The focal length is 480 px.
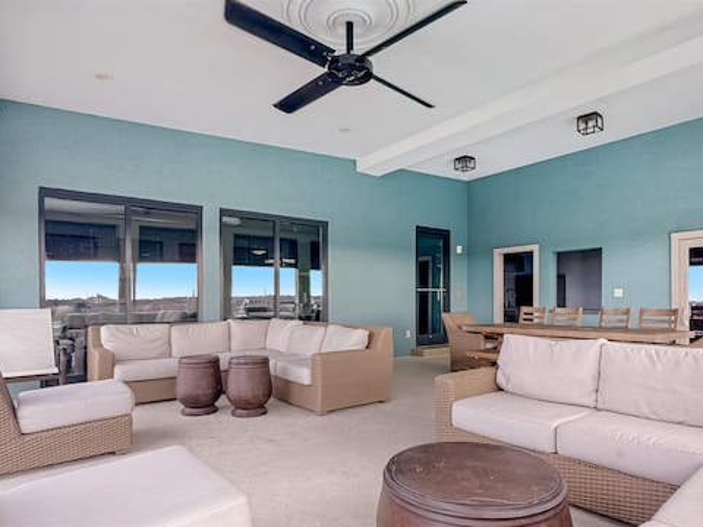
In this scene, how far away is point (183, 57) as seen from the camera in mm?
4325

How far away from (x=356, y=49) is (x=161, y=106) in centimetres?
267

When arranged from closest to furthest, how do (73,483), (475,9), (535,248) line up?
(73,483) → (475,9) → (535,248)

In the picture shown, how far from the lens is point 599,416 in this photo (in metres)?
2.57

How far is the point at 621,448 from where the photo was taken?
86.8 inches

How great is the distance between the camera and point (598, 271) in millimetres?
7546

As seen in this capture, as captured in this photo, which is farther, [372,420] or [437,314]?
[437,314]

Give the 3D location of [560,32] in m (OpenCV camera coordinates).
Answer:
(1.69, -1.87, 3.79)

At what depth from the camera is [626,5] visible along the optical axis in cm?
343

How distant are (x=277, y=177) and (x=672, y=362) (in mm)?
5644

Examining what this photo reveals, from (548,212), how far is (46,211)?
701 cm

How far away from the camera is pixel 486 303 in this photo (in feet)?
28.7

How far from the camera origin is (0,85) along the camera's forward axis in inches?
197

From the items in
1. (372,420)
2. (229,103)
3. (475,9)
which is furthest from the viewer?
(229,103)

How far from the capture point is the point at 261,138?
666 centimetres

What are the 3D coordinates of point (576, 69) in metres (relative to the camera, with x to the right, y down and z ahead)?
(2.14, -1.84, 4.43)

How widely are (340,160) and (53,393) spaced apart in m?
5.25

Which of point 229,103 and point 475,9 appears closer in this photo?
point 475,9

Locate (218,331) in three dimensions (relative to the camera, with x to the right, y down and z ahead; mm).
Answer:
(-1577, 815, 5792)

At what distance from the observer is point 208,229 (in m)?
6.50

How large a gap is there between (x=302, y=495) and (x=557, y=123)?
17.3ft

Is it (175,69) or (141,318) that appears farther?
(141,318)

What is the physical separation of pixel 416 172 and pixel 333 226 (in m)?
2.00
